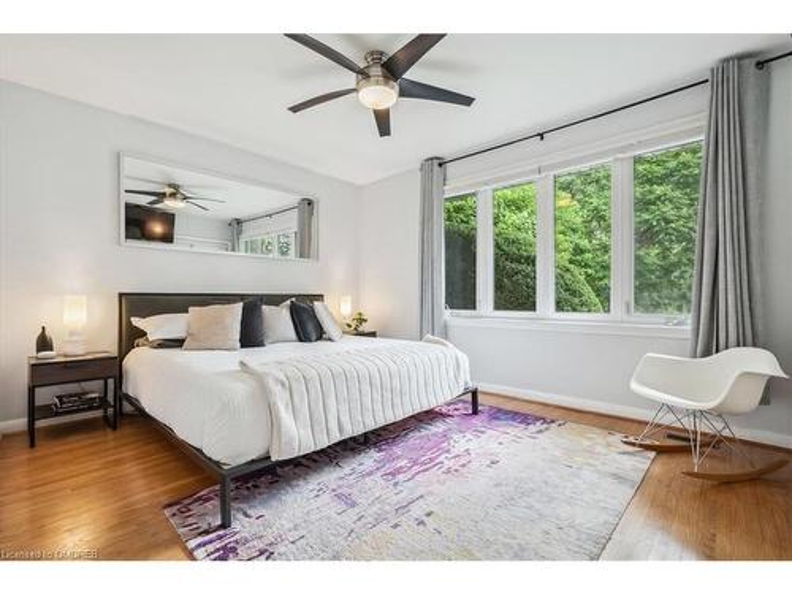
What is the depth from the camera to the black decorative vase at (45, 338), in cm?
286.3
